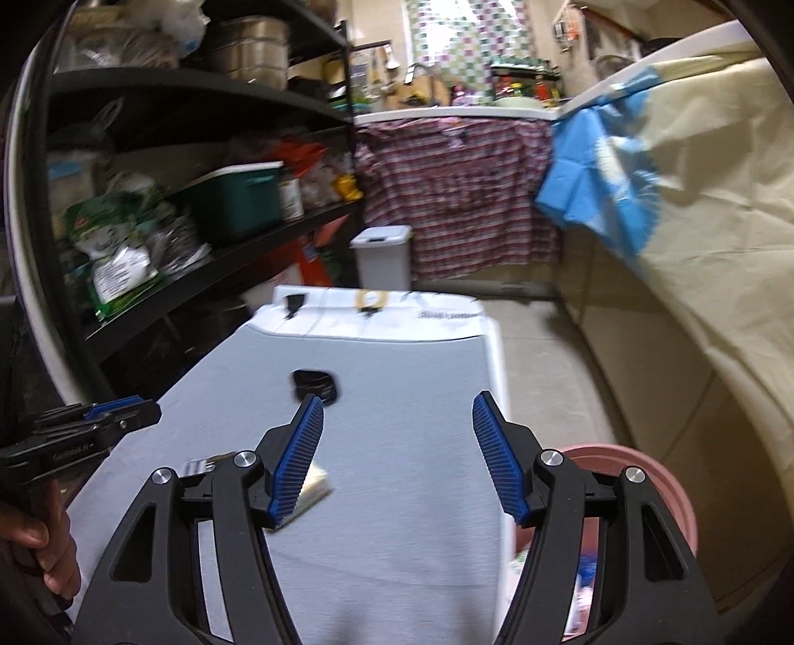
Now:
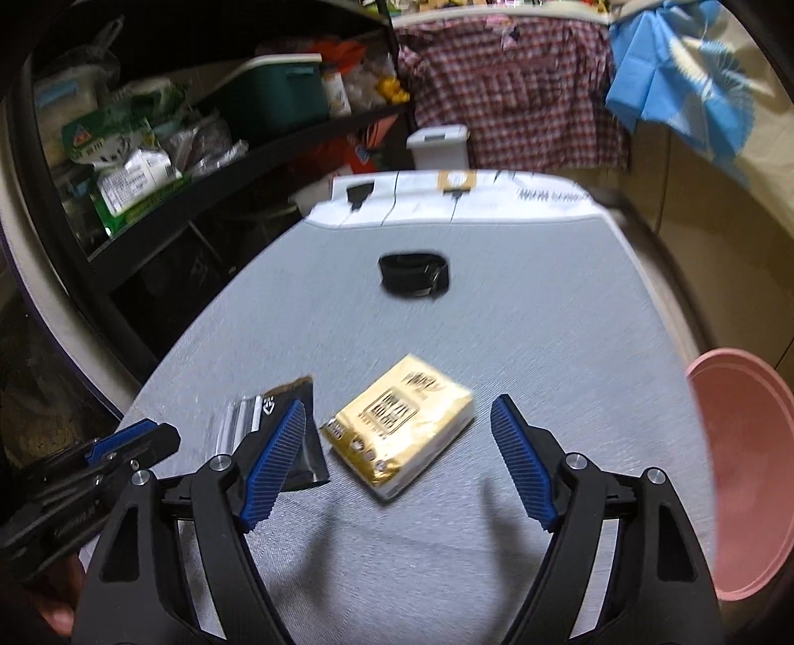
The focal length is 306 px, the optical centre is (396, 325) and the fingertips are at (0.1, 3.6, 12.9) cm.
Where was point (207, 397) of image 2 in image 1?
[169, 455]
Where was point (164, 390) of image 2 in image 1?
[134, 445]
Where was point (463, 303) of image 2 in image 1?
[347, 411]
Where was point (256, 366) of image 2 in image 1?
[202, 439]
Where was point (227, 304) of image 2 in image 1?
[183, 390]
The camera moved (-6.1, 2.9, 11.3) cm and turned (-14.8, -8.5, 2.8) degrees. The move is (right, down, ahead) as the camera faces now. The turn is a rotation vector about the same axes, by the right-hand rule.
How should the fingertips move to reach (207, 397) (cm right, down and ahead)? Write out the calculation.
Match in image 1: (169, 455)
Lens distortion: too large to triangulate
Depth ≈ 22.6 cm
Right of the camera ≈ -16.7 cm
Down from the camera ≈ 6.3 cm
From the fingertips = (right, down, depth) - fingertips = (-16.7, 6.3, 22.6) - (0.1, 3.6, 12.9) = (-16.8, 2.7, 9.7) cm
Between the fingers? no
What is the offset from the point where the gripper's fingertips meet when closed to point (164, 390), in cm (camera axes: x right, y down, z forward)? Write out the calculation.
Match in image 1: (134, 445)
Lens distortion: too large to triangulate
Depth ≈ 22.6 cm
Right of the camera ≈ -22.4 cm
Down from the camera ≈ 6.2 cm
From the fingertips = (right, down, depth) - fingertips = (-22.4, 6.2, 22.6) - (0.1, 3.6, 12.9) = (-22.5, 2.6, 9.7) cm
Between the fingers? no
